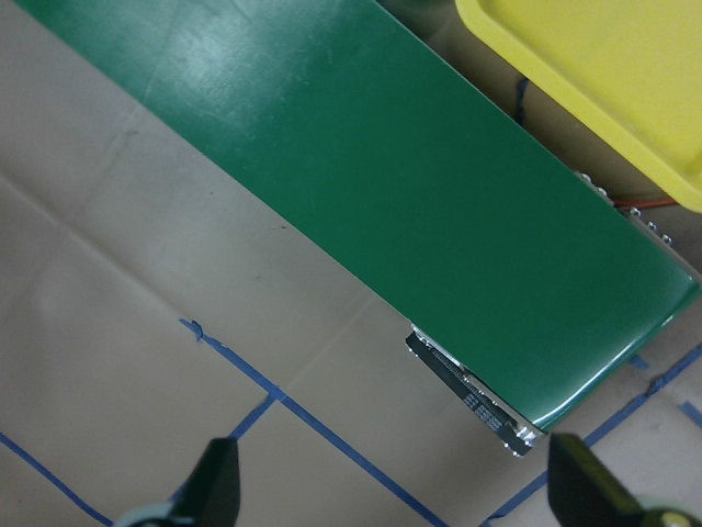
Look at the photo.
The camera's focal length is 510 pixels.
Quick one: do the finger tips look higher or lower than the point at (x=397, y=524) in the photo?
higher
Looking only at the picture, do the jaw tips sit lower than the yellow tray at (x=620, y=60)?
yes
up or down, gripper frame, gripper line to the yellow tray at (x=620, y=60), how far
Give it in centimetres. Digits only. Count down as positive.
-18.7
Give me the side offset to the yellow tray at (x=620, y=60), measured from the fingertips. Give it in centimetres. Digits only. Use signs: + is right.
18.3
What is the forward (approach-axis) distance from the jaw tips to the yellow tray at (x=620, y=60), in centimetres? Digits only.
22.7
